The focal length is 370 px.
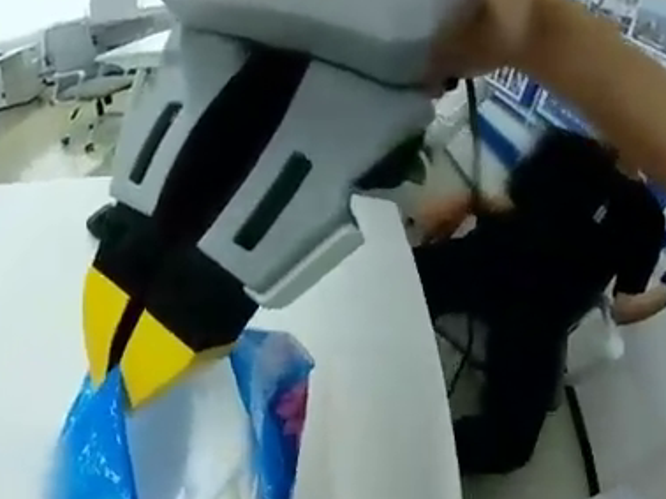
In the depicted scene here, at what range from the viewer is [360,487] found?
0.251 m

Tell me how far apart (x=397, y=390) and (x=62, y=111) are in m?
3.749

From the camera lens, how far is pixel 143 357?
0.294ft

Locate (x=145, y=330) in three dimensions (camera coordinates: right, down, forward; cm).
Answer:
(-5.1, 2.1, 9.0)

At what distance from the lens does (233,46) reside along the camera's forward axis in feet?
0.287

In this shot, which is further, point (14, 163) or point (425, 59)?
point (14, 163)

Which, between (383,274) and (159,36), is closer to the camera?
(383,274)

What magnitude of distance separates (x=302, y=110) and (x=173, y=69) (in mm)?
45

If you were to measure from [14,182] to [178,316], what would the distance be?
2.731 metres

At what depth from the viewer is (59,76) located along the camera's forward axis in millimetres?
1756

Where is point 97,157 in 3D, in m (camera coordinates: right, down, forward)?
(-1.522, -0.712, 2.099)

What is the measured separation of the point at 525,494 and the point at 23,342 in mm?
1473

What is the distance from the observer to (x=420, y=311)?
421mm

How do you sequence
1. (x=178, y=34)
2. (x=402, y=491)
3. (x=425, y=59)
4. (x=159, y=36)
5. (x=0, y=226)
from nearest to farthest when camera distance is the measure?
(x=425, y=59), (x=178, y=34), (x=402, y=491), (x=0, y=226), (x=159, y=36)

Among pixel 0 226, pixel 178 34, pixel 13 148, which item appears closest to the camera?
pixel 178 34

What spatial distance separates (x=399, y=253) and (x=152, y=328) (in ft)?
1.411

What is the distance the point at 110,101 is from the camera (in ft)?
7.254

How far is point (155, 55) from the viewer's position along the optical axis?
4.797 feet

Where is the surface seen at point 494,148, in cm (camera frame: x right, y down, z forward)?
(107.2, -71.1, 225.8)

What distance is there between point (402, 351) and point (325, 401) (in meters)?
0.105

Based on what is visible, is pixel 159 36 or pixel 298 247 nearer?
pixel 298 247

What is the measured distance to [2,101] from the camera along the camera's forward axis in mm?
2634

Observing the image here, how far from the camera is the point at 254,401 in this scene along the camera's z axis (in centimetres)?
11.6
